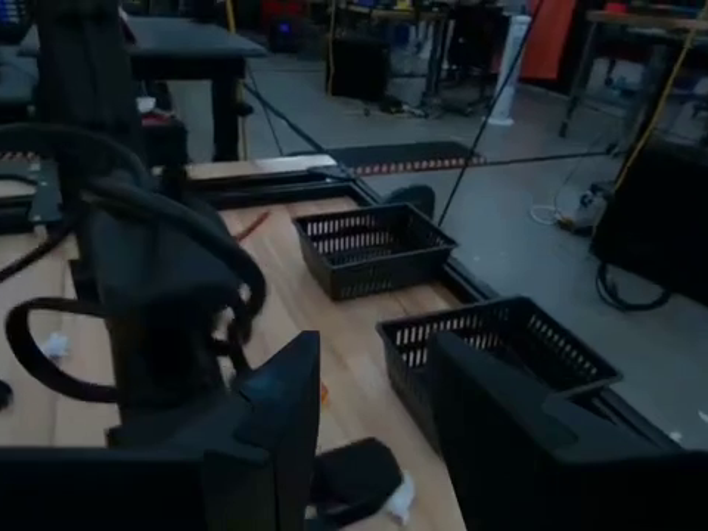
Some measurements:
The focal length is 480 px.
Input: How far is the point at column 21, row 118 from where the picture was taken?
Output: 0.83 metres from the camera.
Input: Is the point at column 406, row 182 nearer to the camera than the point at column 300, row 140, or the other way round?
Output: Pretty sure it's the point at column 406, row 182.
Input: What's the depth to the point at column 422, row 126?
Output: Depth: 4.04 metres.
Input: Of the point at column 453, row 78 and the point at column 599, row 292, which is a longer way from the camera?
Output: That would be the point at column 453, row 78.
